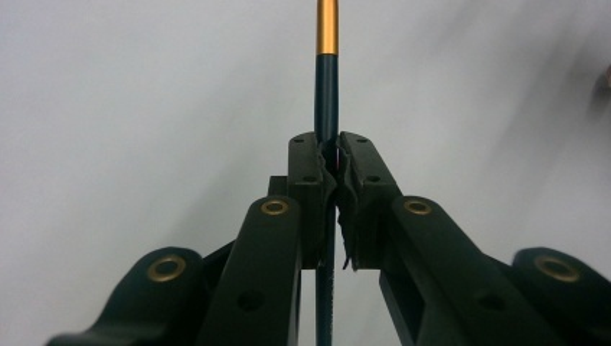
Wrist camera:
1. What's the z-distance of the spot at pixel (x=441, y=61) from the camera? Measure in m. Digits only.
0.235
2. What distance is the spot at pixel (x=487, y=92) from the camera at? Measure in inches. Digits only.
9.1
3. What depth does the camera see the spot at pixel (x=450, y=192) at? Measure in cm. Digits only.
20.4
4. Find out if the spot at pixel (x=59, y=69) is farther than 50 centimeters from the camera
No.
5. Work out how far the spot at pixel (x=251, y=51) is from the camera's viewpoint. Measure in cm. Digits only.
21.7
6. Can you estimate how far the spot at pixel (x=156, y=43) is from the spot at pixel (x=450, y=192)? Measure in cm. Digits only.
22.0
